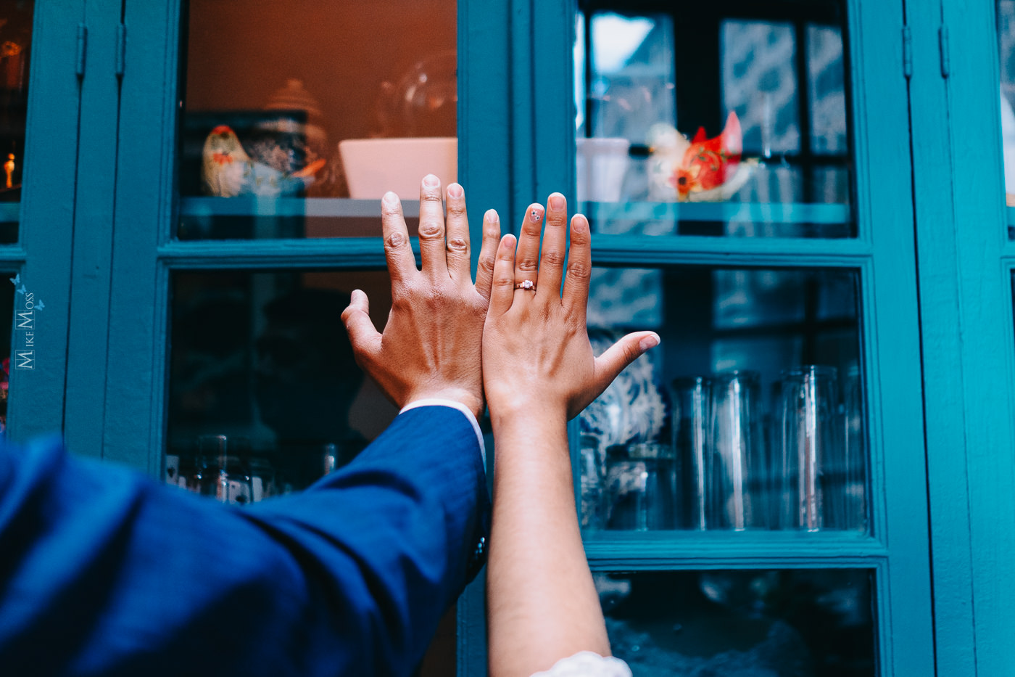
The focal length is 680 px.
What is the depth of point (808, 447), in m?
0.983
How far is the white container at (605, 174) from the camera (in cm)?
97.0
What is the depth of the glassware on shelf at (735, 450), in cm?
101.0
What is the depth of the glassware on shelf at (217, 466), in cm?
96.7
